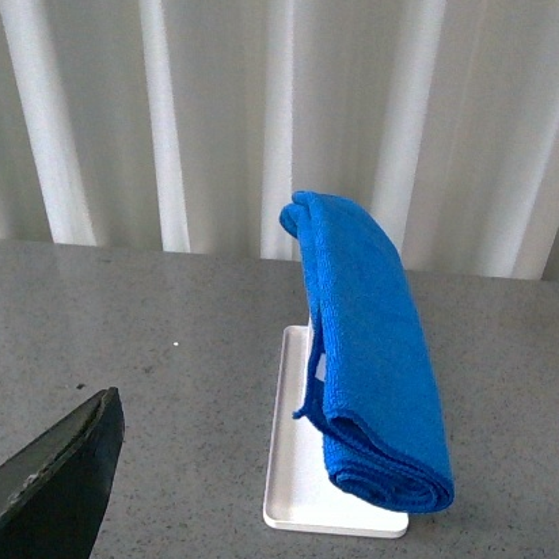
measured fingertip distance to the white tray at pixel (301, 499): 338 mm.
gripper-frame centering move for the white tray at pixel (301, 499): 3 mm right / 270 mm down.
